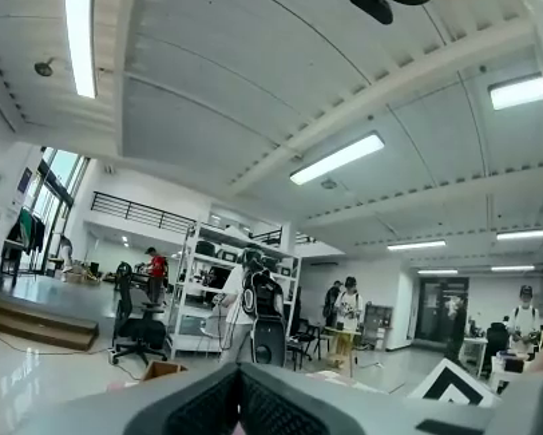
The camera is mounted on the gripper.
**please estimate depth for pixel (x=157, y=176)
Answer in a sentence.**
The camera is 9.9 feet from pixel (x=157, y=176).

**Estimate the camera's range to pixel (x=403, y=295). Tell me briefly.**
17.2 feet from the camera.

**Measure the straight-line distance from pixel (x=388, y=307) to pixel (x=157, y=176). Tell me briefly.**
20.9 feet

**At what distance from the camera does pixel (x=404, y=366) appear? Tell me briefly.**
About 10.8 feet from the camera.

